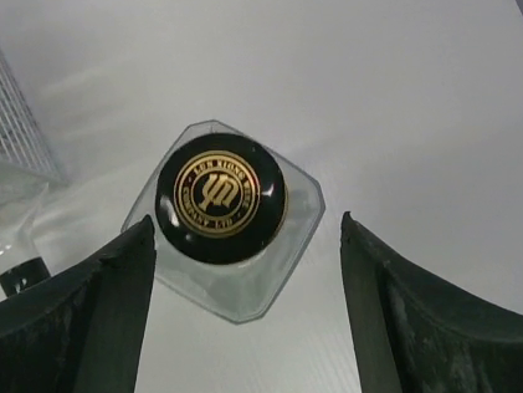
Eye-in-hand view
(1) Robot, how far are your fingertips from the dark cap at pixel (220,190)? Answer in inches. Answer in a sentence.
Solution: Right now, the dark cap at pixel (220,190) is 1.9 in from the gripper tips.
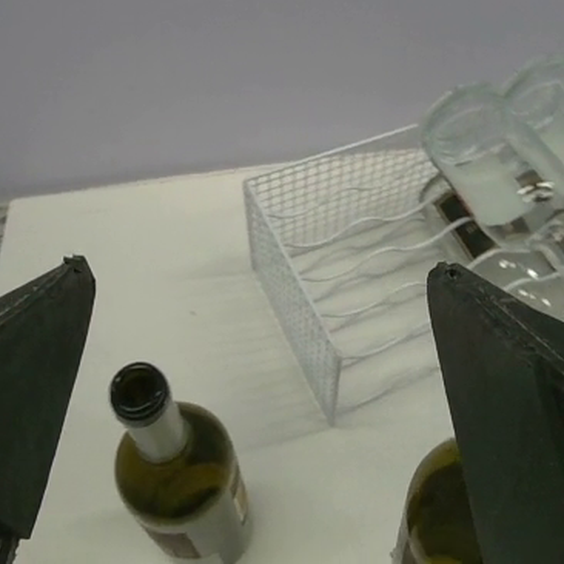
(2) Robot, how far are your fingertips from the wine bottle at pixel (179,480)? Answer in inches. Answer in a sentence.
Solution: Right now, the wine bottle at pixel (179,480) is 9.7 in from the gripper tips.
